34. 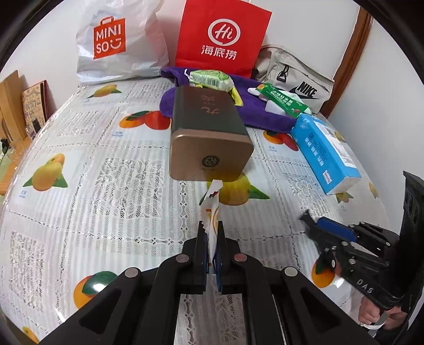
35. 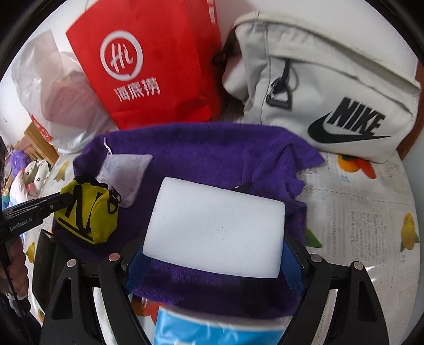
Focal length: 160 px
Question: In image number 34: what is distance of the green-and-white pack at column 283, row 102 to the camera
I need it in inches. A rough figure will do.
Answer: 12 inches

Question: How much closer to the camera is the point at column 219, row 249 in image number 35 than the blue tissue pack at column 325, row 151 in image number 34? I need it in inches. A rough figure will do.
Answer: 5 inches

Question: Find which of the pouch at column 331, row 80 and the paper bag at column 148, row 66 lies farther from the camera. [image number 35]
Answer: The paper bag

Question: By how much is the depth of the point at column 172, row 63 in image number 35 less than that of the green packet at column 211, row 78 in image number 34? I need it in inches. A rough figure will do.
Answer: 3 inches

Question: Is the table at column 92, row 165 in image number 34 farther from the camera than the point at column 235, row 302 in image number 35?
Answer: Yes

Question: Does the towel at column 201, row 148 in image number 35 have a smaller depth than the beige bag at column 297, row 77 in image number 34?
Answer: Yes

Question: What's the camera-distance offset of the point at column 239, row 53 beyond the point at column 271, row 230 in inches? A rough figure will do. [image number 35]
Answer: 4 inches

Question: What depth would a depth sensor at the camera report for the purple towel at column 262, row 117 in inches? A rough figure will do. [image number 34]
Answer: 10 inches

